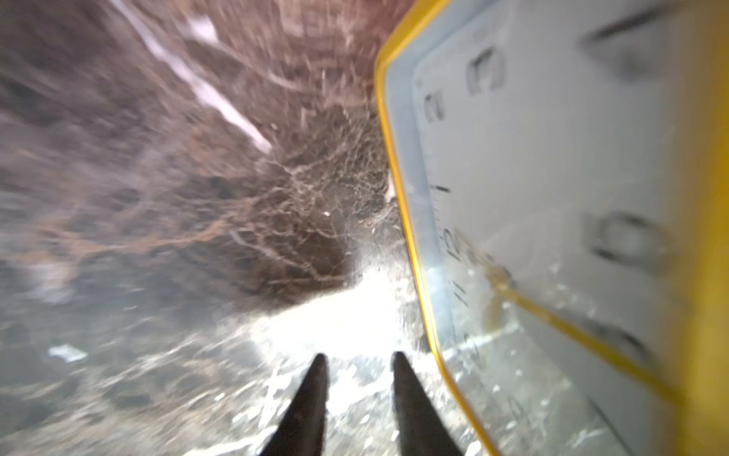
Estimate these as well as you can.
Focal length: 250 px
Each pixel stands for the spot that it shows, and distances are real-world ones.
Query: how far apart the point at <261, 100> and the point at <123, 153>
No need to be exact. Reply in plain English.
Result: About 5 centimeters, straight-line.
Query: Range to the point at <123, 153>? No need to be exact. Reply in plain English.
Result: Approximately 9 centimeters.
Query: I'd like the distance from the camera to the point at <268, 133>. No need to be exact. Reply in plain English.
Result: 10 centimeters or so.
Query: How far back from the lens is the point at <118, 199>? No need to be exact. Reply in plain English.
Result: The depth is 9 centimeters.
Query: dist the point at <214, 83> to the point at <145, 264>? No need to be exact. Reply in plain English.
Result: Roughly 7 centimeters in a straight line.
